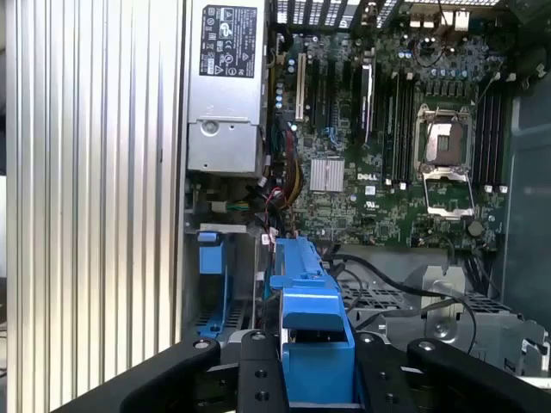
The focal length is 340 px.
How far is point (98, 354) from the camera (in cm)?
50.5
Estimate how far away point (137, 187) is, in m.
0.500
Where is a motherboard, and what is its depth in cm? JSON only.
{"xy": [364, 102], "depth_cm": 39.3}
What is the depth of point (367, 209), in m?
0.471
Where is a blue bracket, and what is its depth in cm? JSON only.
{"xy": [213, 243], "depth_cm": 33.3}
